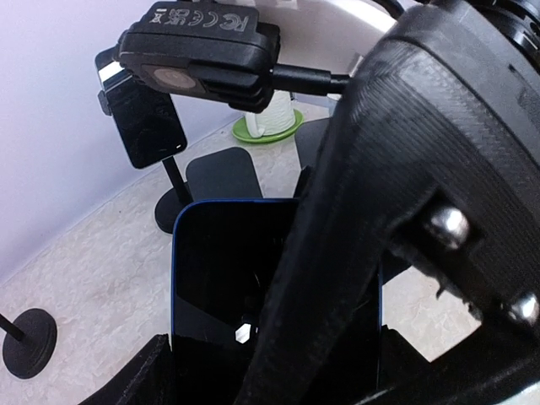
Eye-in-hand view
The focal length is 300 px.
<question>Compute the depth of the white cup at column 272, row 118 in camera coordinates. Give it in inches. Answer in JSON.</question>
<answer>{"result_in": 21.6}</answer>
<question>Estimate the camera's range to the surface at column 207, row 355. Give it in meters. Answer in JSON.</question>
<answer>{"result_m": 0.087}</answer>
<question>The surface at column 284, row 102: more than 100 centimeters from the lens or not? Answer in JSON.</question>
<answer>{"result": false}</answer>
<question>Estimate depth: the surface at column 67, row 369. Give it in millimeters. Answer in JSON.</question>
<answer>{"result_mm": 265}</answer>
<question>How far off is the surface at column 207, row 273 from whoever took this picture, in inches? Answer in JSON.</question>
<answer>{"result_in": 3.7}</answer>
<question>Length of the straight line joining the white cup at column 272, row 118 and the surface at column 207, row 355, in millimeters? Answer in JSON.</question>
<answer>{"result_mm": 506}</answer>
